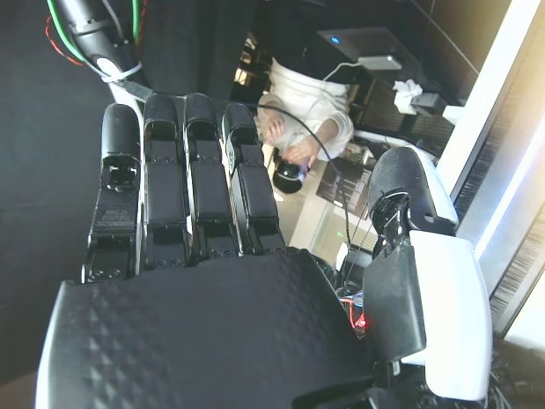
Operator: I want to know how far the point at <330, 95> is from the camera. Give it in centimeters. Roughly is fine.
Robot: 144 centimeters.
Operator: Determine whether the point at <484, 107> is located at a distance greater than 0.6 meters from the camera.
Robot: No.
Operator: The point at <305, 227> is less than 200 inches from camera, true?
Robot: Yes.
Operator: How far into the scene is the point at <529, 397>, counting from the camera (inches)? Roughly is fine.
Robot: 11 inches.
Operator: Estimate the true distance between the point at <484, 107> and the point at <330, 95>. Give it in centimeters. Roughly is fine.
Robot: 110 centimeters.
